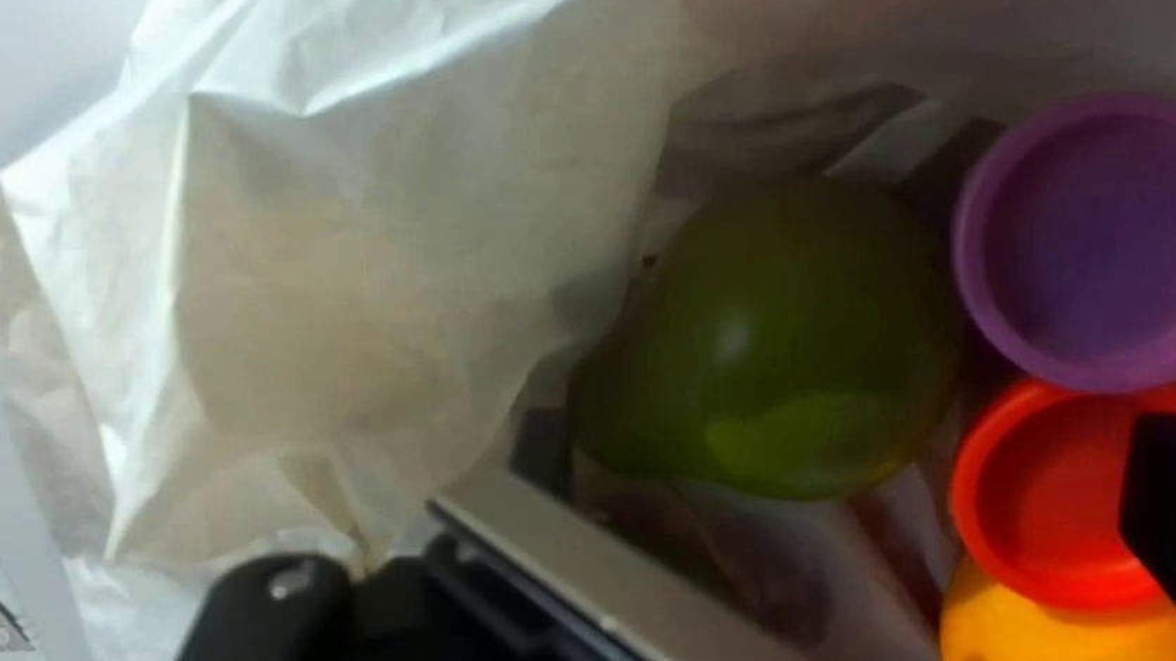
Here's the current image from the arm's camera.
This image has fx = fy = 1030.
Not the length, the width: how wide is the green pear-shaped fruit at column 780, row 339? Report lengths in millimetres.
Probably around 65 millimetres.
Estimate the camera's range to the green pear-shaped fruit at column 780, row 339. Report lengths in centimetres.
Its depth is about 18.0 centimetres.
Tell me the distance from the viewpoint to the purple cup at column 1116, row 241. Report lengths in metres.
The purple cup at column 1116, row 241 sits about 0.173 metres away.
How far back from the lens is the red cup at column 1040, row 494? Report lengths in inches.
7.8 inches.
